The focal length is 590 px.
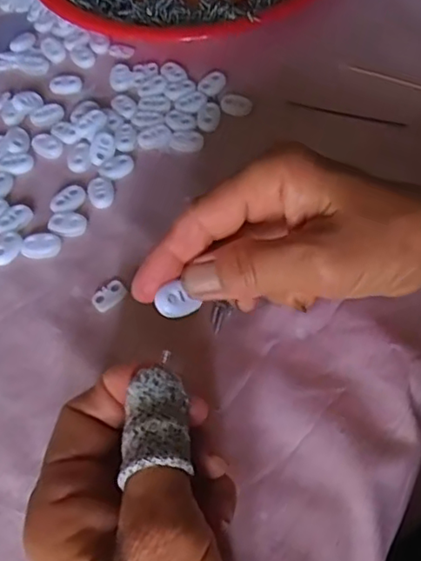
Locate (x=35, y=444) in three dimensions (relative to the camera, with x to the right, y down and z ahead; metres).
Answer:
(-0.081, 0.076, 0.287)

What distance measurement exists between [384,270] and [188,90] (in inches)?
8.98

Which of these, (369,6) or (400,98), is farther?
(369,6)

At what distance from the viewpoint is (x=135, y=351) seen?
12.21 inches

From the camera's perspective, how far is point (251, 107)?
393 millimetres

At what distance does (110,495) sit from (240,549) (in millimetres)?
70

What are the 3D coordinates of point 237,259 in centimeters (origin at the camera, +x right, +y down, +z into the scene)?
(1.1, -0.9, 24.0)

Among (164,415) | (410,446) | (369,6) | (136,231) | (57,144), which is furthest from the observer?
(369,6)

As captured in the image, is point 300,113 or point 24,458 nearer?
point 24,458

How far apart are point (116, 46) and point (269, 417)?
0.972ft

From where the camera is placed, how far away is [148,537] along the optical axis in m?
0.189

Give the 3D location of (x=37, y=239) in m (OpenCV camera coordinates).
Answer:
(-0.098, -0.024, 0.345)

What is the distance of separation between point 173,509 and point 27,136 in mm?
279

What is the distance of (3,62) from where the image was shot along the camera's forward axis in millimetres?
438

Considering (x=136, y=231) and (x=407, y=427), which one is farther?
(x=136, y=231)

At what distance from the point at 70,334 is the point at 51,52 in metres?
0.232

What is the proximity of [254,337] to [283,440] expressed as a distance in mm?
55

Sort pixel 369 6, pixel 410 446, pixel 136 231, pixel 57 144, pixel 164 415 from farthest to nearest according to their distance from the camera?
1. pixel 369 6
2. pixel 57 144
3. pixel 136 231
4. pixel 410 446
5. pixel 164 415

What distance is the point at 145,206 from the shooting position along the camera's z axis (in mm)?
355

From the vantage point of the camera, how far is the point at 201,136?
0.382 m

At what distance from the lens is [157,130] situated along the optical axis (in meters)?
0.388

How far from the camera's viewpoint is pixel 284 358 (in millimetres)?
301

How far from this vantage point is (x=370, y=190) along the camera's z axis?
23.6 cm
